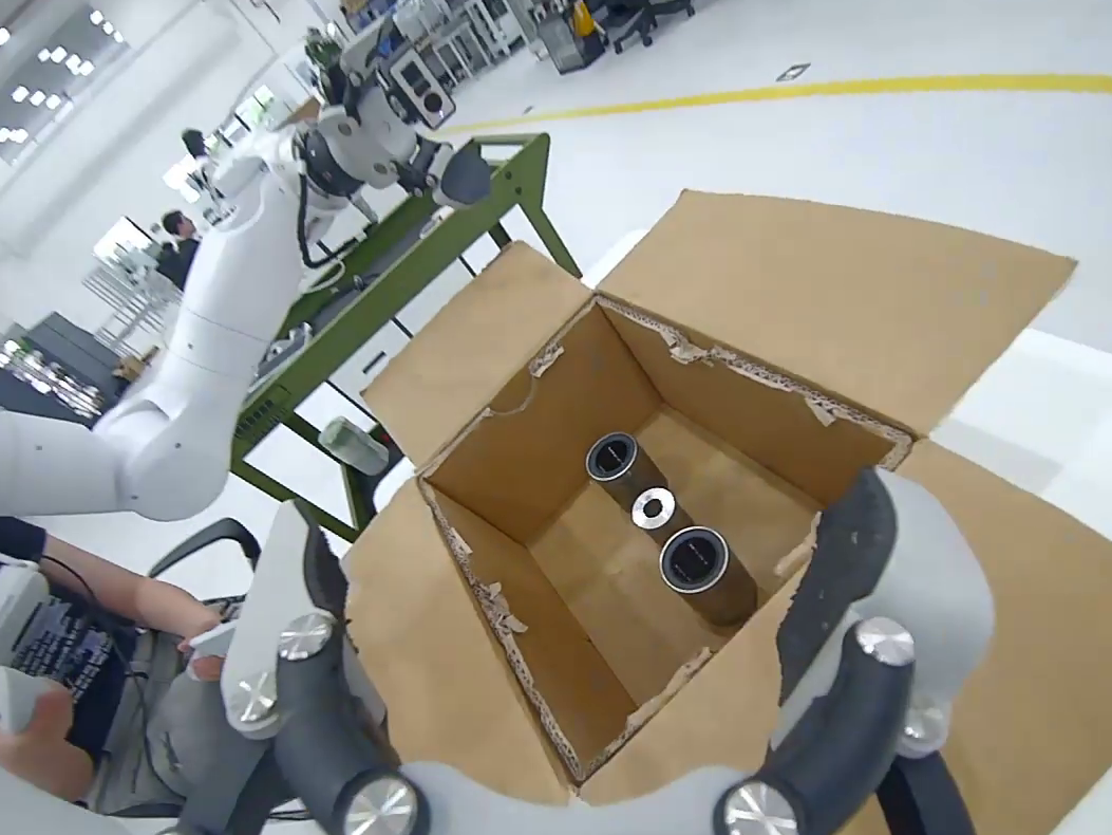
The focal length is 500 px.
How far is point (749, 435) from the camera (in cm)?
40.9
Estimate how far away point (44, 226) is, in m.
4.200
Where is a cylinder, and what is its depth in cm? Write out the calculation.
Pixel: (699, 563)
Edge pixels: (687, 599), (732, 554)
Size in the image = √((732 − 687)² + (599 − 554)²) = 64 px
True size ≈ 4.4 cm
Distance from the camera = focal length × true size ÷ size in the image = 500 × 4.4 ÷ 64 = 34.4 cm
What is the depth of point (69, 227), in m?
4.298
